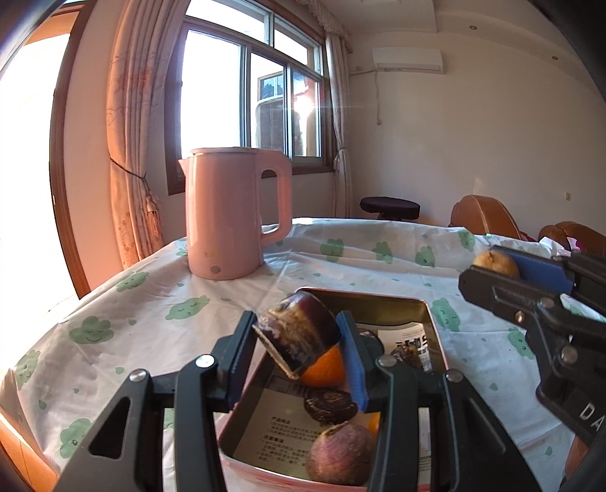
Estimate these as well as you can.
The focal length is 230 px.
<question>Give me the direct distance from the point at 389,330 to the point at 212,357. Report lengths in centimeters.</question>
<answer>22.3 centimeters</answer>
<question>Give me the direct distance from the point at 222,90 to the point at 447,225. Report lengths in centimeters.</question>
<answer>242.8 centimeters</answer>
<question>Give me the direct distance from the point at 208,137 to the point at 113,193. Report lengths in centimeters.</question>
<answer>68.3 centimeters</answer>
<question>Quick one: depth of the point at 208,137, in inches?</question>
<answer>44.5 inches</answer>
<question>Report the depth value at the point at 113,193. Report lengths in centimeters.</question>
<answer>65.1 centimeters</answer>
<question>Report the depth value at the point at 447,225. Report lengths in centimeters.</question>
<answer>211.6 centimeters</answer>
